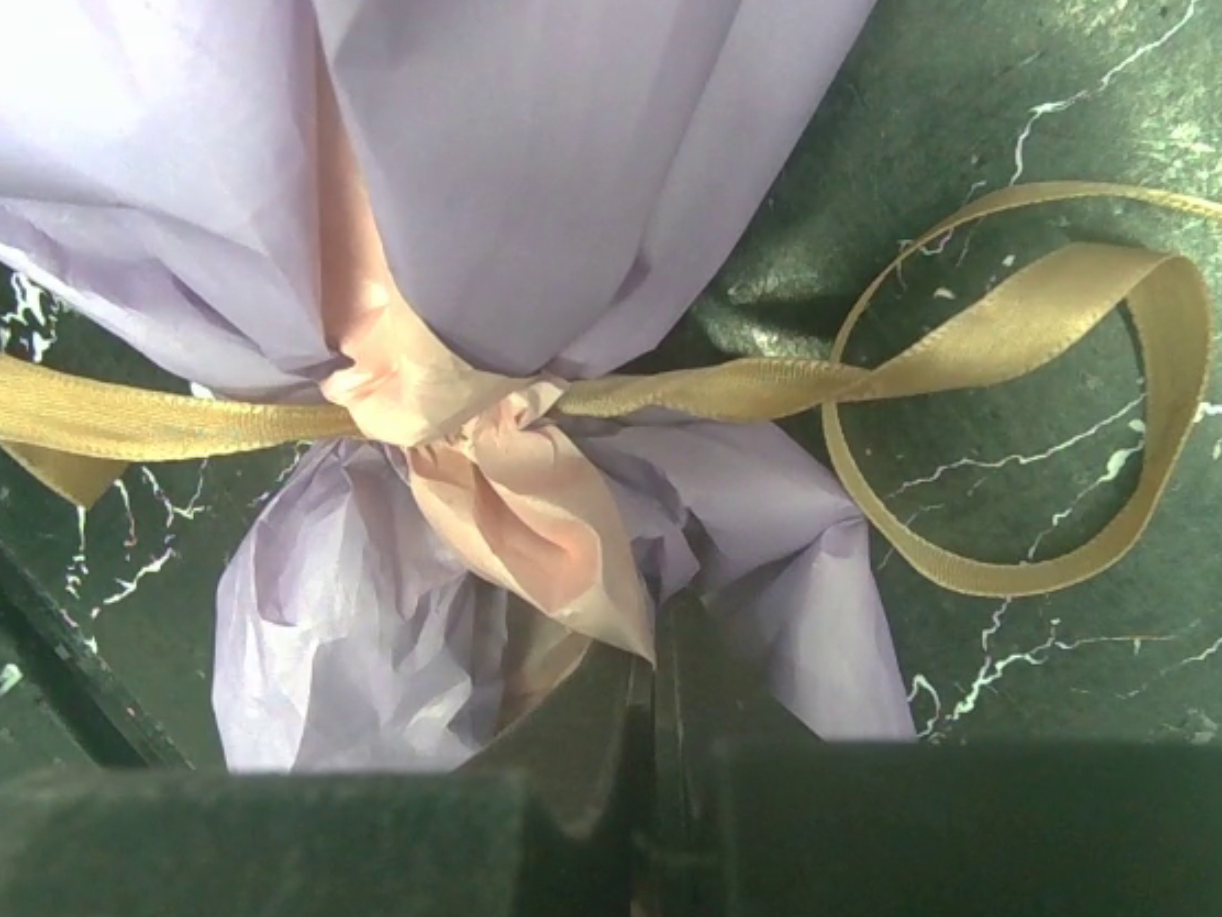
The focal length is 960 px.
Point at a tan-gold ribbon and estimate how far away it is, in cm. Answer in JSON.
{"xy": [45, 410], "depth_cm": 10.9}
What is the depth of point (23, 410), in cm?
10.9
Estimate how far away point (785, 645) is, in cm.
12.7
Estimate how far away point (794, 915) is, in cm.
3.0
